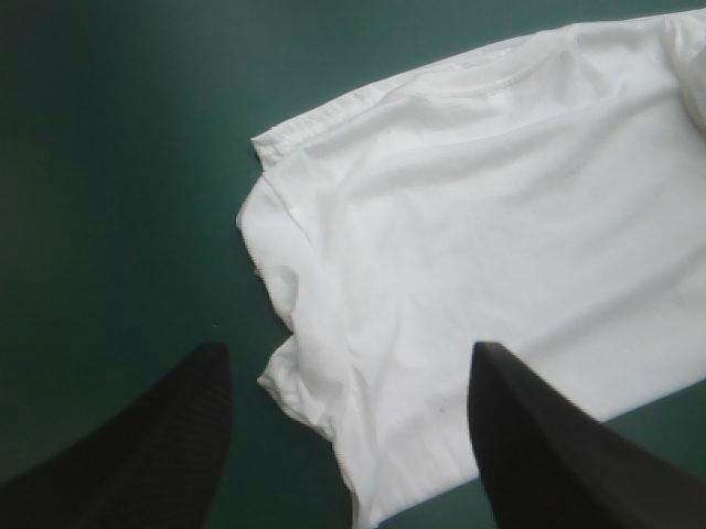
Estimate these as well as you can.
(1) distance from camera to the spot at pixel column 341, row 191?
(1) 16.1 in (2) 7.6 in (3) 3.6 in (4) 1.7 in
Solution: 1
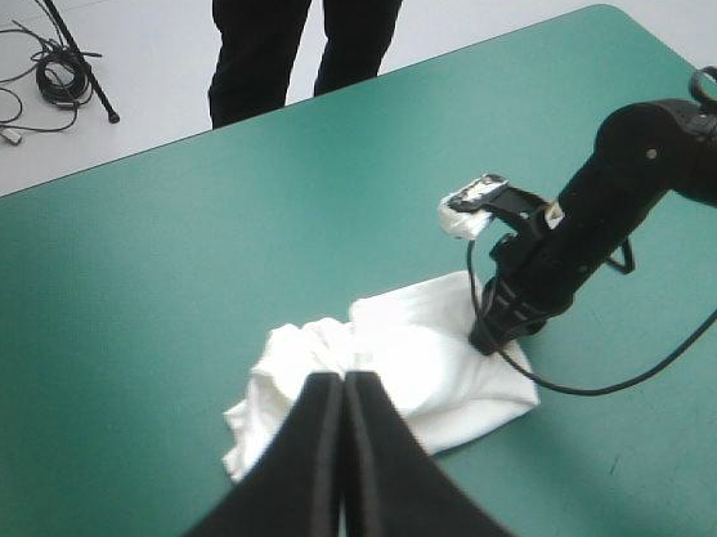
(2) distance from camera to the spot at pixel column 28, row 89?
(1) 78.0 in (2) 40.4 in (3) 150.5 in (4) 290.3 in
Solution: 1
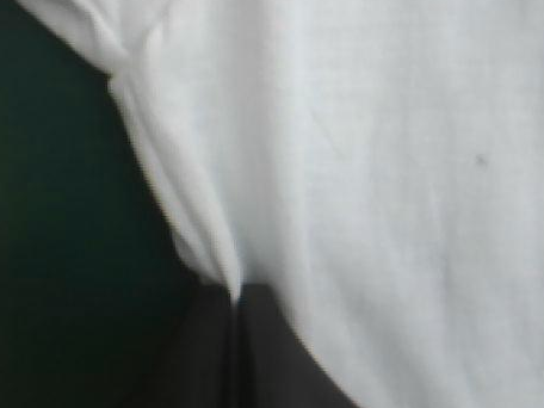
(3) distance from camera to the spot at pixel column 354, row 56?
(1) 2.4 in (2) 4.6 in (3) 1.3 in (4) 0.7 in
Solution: 2
